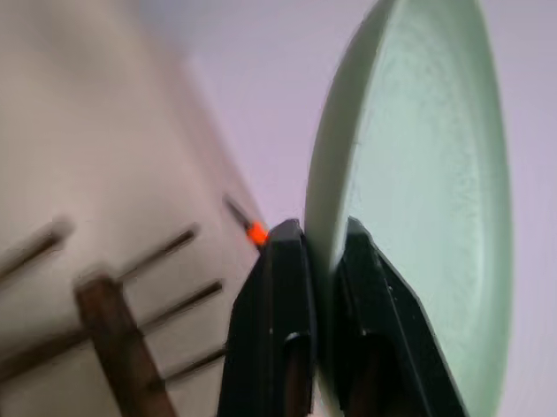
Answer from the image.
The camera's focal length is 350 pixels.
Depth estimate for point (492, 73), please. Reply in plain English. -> Roughly 18.6 centimeters from the viewpoint.
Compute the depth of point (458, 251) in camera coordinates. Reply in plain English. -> Roughly 19.9 centimeters.
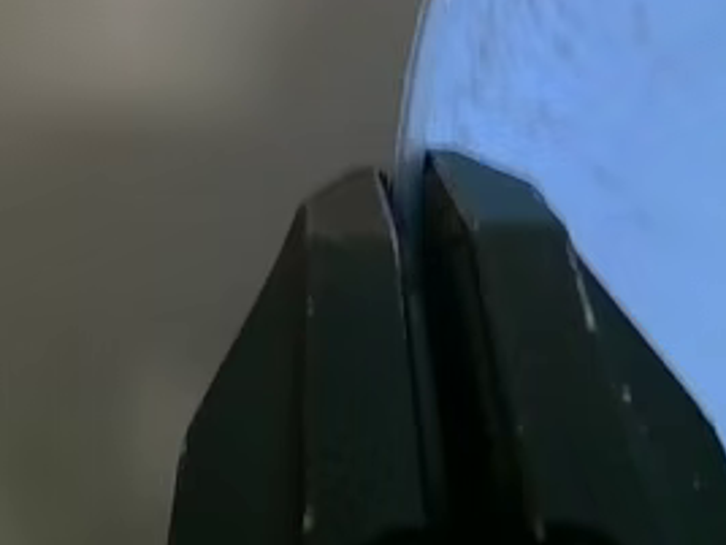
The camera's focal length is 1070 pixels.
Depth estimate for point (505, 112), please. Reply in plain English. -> Roughly 12.4 centimeters from the viewpoint.
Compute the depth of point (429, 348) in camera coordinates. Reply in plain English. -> Roughly 7.9 centimeters.
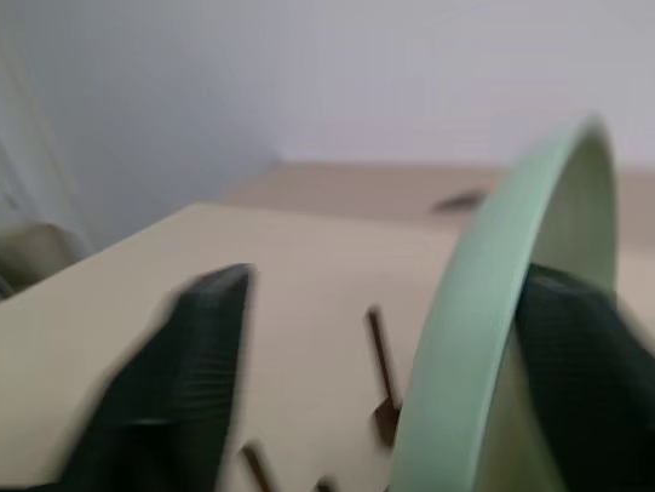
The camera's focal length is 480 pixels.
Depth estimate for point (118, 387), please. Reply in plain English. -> Roughly 6.6 centimeters from the viewpoint.
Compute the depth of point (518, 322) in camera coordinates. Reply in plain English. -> Roughly 7.9 centimeters.
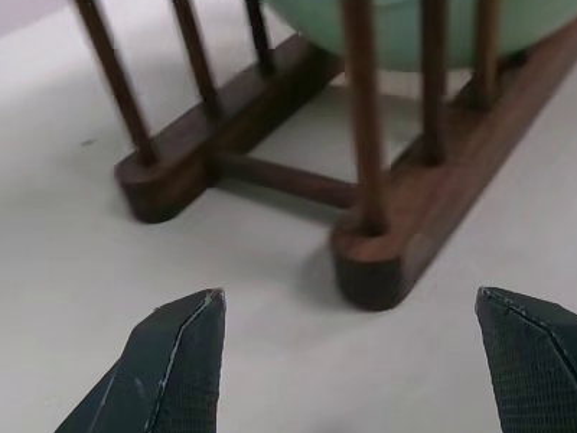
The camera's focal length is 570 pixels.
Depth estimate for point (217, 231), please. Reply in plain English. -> Roughly 19.8 centimeters from the viewpoint.
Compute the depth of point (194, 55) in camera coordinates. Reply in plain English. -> Roughly 21.1 centimeters.
